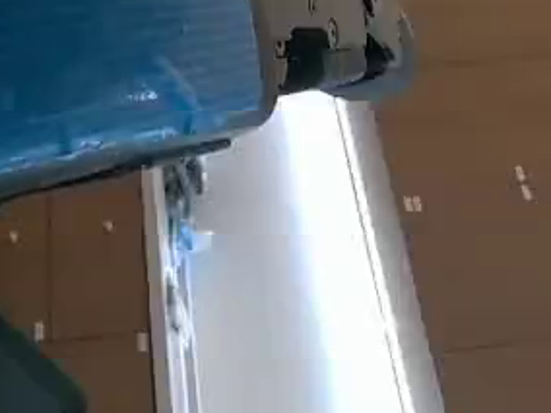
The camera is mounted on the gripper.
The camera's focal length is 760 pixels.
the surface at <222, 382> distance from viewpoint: 202.1 cm.
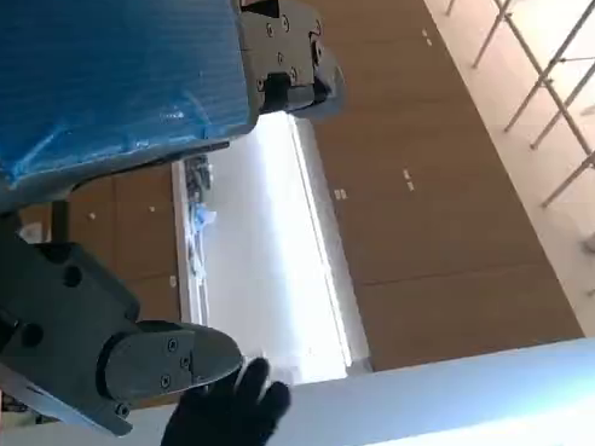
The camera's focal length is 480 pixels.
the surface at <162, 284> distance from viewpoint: 181.1 cm.
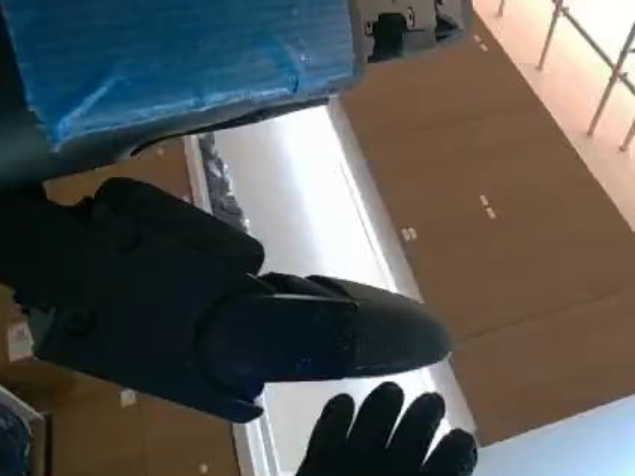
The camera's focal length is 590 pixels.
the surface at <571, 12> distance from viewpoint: 317.6 cm.
